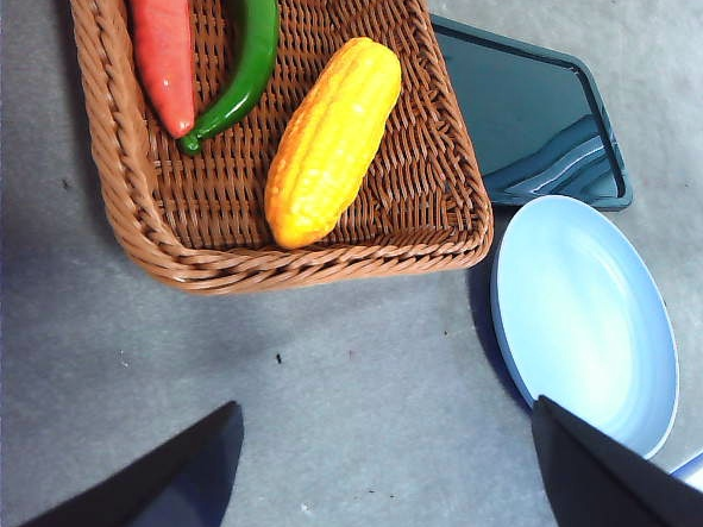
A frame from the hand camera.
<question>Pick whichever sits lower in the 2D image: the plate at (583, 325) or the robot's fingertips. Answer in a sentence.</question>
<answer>In the 2D image, the robot's fingertips appear lower than the plate at (583, 325).</answer>
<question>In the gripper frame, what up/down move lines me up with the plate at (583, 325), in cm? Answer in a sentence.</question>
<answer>In gripper coordinates, the vertical correction needed to align with the plate at (583, 325) is 11.0 cm down.</answer>
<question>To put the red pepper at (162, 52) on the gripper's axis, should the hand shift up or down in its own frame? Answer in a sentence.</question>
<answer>In the gripper frame, pointing straight at the red pepper at (162, 52) requires the gripper to move up.</answer>
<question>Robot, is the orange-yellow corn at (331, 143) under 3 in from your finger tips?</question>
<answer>No.</answer>
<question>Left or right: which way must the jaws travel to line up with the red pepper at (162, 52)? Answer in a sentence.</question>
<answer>With the gripper as reference, the red pepper at (162, 52) sits to the left.</answer>
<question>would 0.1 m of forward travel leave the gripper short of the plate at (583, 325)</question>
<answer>Yes.</answer>
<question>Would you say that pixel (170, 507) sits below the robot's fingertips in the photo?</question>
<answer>Yes.</answer>
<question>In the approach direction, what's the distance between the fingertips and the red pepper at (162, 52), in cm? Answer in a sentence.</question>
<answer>The approach depth from the fingertips to the red pepper at (162, 52) is about 16.7 cm.</answer>
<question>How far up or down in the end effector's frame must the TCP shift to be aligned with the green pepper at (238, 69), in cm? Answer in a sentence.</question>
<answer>In the gripper's frame, the vertical correction needed to align with the green pepper at (238, 69) is 7.7 cm up.</answer>
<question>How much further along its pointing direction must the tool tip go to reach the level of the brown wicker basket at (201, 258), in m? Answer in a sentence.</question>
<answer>Counting only the direction the gripper points, the brown wicker basket at (201, 258) is ahead of the jaw tips by 0.087 m.</answer>
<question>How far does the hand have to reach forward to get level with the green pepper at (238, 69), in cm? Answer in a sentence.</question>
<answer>The axial distance from the jaws to the green pepper at (238, 69) is 19.7 cm.</answer>
